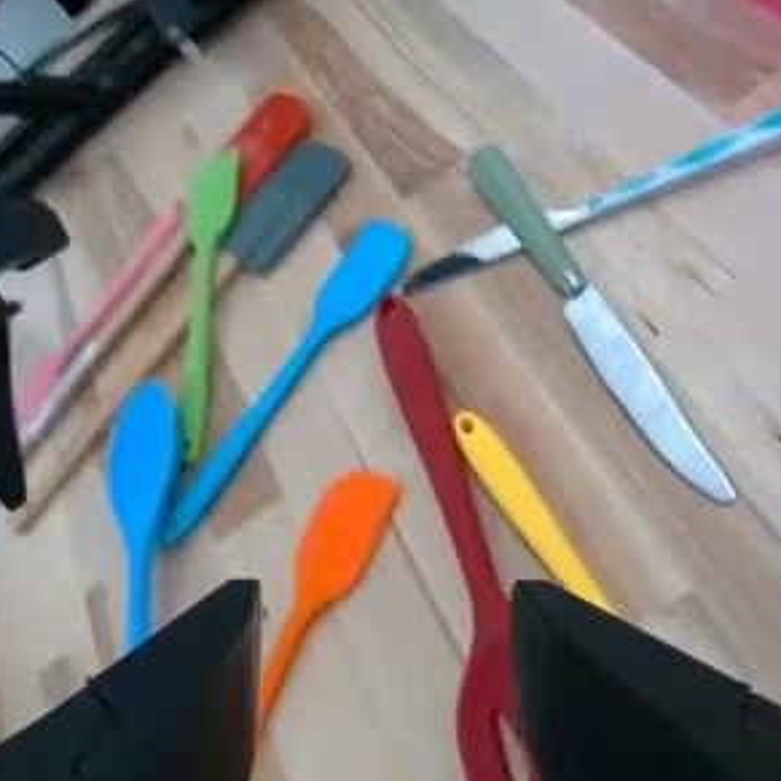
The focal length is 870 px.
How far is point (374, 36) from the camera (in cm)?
54.6
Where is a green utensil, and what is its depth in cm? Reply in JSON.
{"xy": [213, 194], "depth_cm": 54.7}
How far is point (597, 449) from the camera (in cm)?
35.6
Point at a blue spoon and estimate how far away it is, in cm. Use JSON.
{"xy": [374, 258], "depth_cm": 46.0}
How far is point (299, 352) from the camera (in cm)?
46.2
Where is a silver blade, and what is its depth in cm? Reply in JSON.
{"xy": [623, 369], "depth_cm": 36.2}
